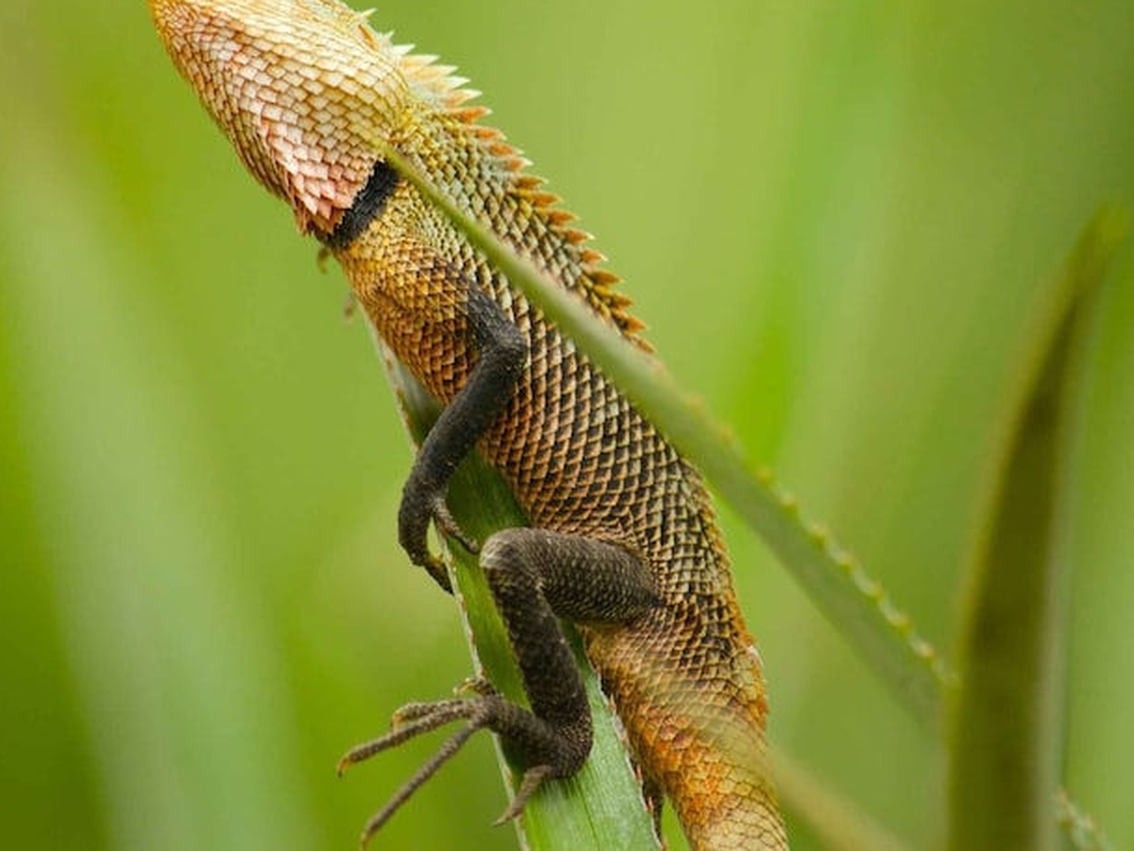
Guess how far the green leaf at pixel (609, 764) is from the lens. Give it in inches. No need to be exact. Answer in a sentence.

Looking through the camera, the green leaf at pixel (609, 764) is about 8 inches away.

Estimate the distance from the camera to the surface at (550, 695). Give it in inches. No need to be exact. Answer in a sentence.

From the lens, the surface at (550, 695) is about 9 inches away.

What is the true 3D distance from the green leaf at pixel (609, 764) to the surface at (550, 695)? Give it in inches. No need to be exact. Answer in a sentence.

Going straight from the green leaf at pixel (609, 764) to the surface at (550, 695) covers 1 inch.

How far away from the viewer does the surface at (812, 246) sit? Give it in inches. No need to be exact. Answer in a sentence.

From the lens, the surface at (812, 246) is about 10 inches away.

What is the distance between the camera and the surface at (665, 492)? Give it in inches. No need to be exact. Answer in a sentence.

The camera is separated from the surface at (665, 492) by 10 inches.

